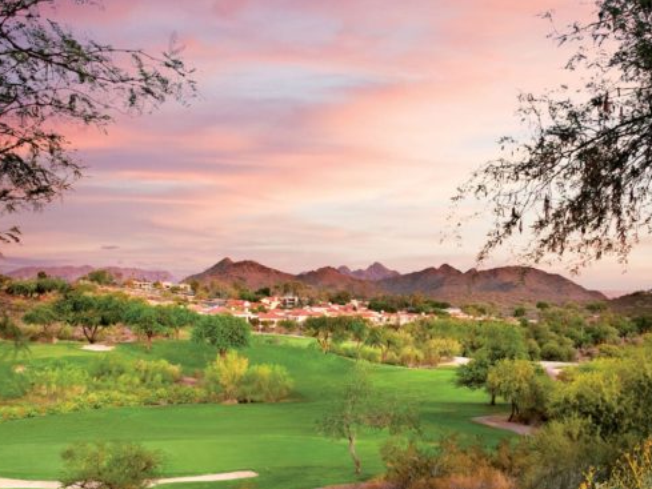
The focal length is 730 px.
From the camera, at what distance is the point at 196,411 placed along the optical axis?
172ft

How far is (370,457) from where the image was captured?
35.3 meters

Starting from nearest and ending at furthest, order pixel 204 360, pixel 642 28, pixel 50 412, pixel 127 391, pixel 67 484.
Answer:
1. pixel 642 28
2. pixel 67 484
3. pixel 50 412
4. pixel 127 391
5. pixel 204 360

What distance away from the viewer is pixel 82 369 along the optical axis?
6127 centimetres

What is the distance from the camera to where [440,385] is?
67.2m

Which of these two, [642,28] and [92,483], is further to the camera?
[92,483]

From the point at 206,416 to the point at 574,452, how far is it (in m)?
35.1

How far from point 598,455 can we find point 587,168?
9458 mm

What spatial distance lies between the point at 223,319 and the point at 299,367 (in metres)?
9.58

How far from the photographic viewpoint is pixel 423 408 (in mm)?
54924

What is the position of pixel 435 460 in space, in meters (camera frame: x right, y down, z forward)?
(3.52, 6.97, 23.64)

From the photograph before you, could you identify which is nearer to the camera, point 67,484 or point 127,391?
point 67,484

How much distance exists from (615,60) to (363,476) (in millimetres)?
21686

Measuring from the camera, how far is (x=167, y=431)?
145ft

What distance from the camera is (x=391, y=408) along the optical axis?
97.1ft

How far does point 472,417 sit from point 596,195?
134 ft

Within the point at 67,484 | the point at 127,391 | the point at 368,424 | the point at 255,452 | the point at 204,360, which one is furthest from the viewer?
the point at 204,360

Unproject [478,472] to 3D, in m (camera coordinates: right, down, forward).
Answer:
(4.52, 6.80, 21.92)

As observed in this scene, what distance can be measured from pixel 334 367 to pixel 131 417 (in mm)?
32534

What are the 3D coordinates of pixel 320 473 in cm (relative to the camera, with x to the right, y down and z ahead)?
(-23, 955, 3027)

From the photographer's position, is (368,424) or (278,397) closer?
(368,424)

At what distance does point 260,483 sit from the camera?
28.5 meters

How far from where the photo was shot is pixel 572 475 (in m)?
15.4
